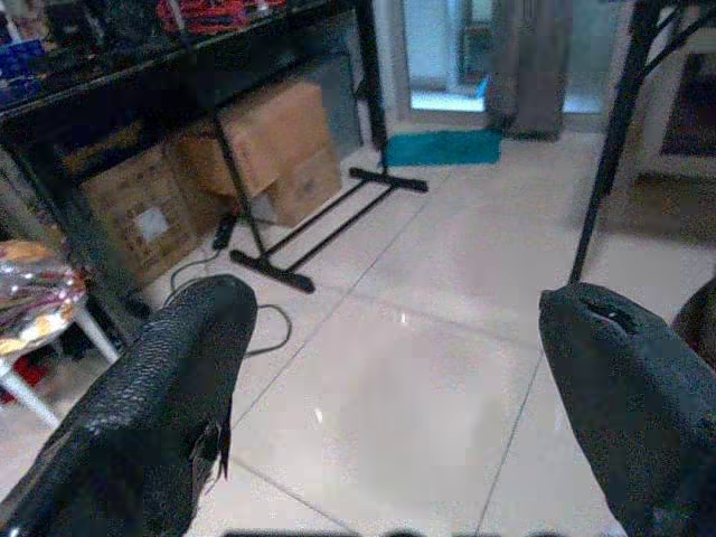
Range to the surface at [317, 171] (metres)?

approx. 1.446 m

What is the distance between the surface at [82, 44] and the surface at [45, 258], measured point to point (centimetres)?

approx. 54.0 cm

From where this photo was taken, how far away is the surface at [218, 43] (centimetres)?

approx. 99.2 cm

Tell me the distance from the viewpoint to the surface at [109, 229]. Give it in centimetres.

approx. 116.3 cm

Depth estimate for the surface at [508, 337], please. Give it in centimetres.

approx. 99.8 cm

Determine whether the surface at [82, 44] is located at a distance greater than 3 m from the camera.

no

